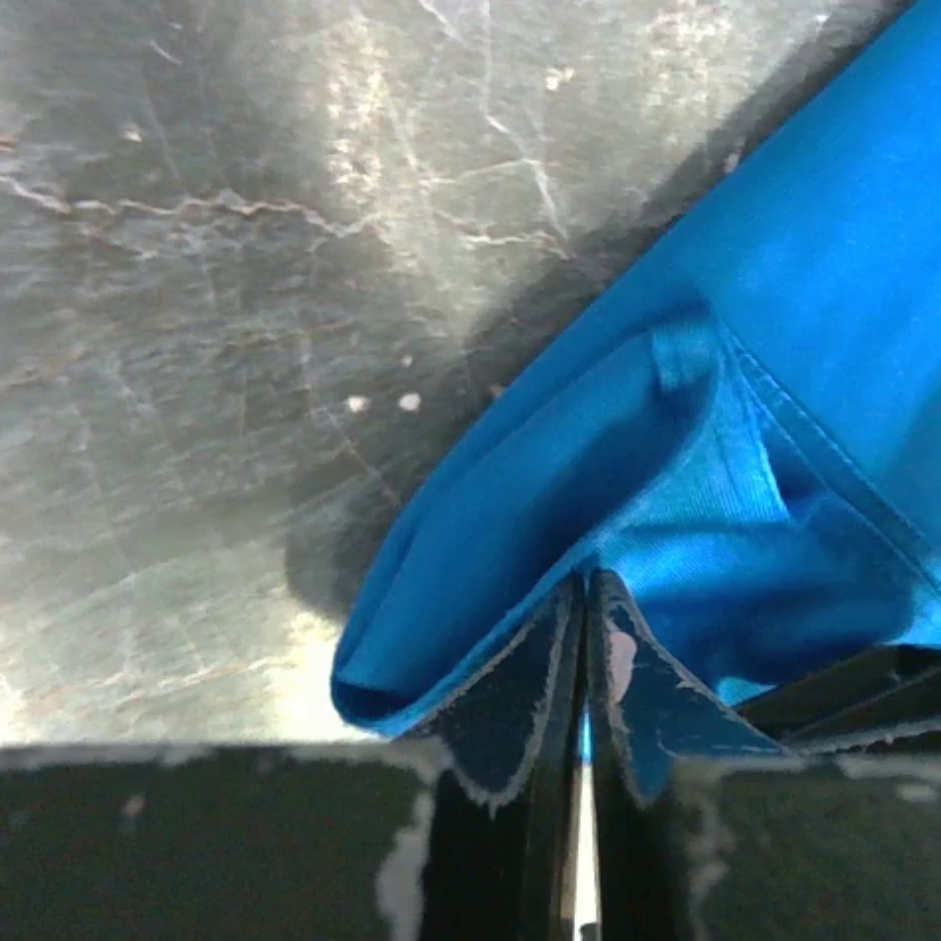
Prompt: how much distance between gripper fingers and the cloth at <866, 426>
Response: approx. 7 cm

